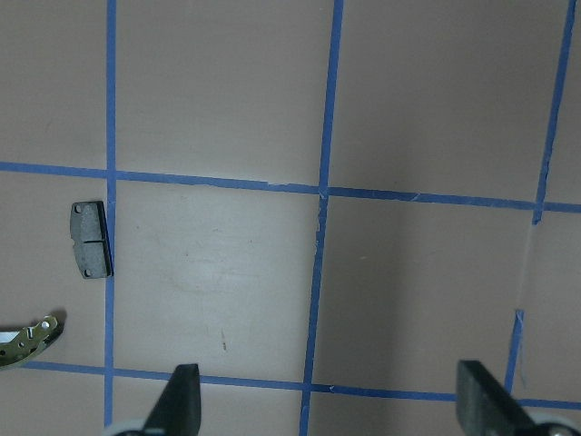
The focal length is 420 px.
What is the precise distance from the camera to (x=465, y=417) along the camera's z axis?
0.138 m

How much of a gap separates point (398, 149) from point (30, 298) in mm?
464

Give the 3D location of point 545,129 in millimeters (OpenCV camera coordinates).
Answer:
(275, -96, 460)

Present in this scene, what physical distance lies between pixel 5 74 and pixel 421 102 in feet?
1.503

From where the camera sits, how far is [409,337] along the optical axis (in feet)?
1.635

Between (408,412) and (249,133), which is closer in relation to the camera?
(249,133)

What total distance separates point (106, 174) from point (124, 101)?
0.278 feet

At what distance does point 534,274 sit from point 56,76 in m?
0.583

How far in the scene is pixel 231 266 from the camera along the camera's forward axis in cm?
48.9

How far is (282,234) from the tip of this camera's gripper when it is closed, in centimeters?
32.5

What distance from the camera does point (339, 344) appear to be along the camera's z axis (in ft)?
1.644

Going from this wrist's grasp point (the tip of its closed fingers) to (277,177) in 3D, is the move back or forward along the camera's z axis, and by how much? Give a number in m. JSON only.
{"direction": "forward", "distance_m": 0.312}

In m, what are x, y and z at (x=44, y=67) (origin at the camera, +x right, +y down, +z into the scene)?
(-0.275, -0.164, 0.459)

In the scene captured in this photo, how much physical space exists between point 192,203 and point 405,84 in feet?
0.886

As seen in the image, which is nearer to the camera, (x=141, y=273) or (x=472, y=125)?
(x=472, y=125)

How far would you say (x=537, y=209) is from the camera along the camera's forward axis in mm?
473

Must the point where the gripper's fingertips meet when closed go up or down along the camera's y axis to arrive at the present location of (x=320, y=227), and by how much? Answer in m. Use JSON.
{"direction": "up", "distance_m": 0.047}

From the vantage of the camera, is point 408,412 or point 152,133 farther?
point 408,412

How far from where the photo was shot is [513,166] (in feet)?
1.532

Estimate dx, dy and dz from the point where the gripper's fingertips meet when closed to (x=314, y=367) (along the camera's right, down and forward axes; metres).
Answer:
(0.012, 0.122, 0.345)

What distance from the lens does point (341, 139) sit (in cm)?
46.5

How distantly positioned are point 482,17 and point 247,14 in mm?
250

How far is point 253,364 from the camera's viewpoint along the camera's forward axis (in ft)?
1.661

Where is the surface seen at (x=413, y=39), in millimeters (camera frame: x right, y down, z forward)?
(127, -190, 449)

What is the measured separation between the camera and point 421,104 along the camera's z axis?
18.05 inches
